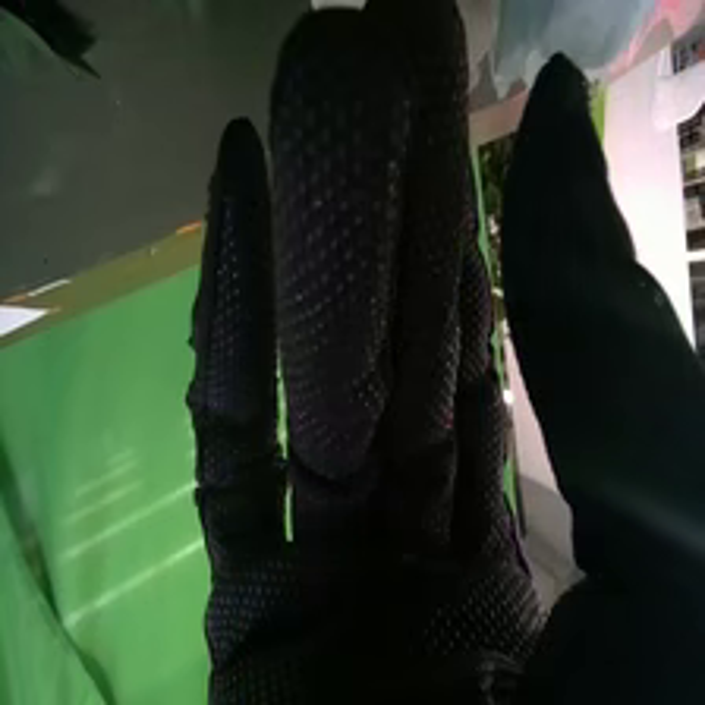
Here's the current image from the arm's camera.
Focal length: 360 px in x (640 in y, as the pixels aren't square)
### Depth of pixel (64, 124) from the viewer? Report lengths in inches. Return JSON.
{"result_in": 5.1}

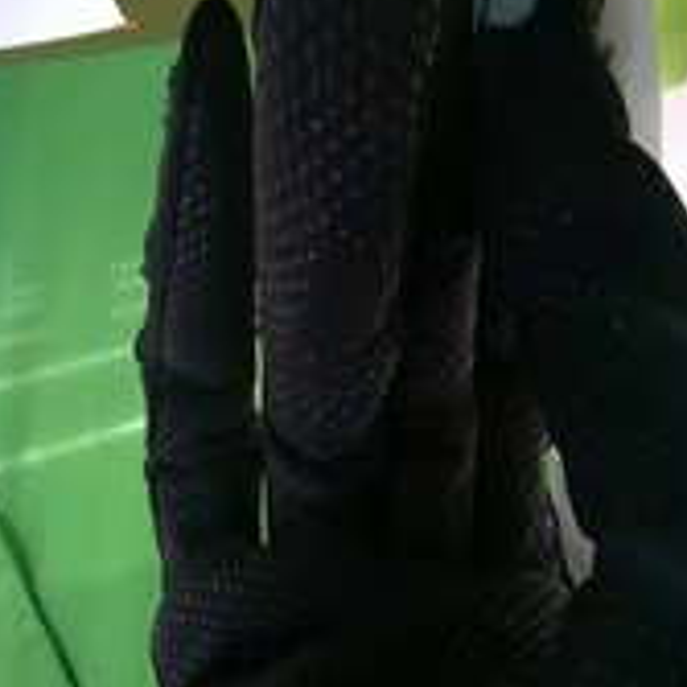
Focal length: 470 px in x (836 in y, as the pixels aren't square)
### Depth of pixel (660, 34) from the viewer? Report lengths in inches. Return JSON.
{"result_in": 90.2}

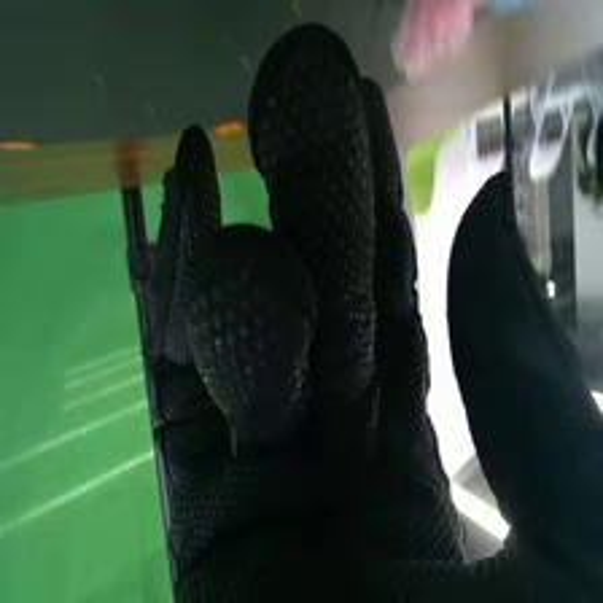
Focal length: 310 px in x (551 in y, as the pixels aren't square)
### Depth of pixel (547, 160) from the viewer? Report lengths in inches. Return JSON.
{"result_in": 107.2}

